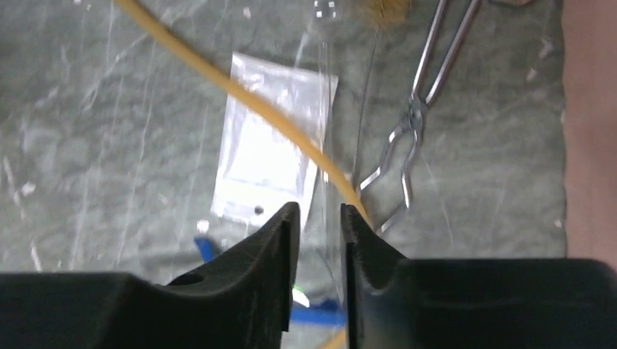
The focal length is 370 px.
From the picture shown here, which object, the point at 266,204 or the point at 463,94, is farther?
the point at 266,204

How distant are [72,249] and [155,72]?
133 millimetres

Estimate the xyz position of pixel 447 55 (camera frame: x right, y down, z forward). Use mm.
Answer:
(77, -66, 198)

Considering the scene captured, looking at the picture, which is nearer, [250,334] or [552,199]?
[250,334]

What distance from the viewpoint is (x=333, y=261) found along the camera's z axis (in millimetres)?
240

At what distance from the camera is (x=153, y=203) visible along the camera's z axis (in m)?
0.240

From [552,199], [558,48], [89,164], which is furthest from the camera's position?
[89,164]

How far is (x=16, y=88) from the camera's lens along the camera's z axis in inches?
8.92

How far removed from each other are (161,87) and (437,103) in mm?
159

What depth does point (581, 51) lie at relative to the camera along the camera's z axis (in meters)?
0.164

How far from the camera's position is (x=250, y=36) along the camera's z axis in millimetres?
205

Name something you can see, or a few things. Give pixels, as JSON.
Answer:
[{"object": "clear bag", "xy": [251, 170]}]

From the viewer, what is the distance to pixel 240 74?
0.689 feet

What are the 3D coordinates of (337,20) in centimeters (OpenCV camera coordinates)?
(1.6, -8.4, 19.9)

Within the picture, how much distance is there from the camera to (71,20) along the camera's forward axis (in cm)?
21.2

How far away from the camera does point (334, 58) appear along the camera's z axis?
20.4 centimetres

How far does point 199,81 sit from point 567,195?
0.731ft

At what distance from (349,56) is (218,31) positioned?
0.074 meters
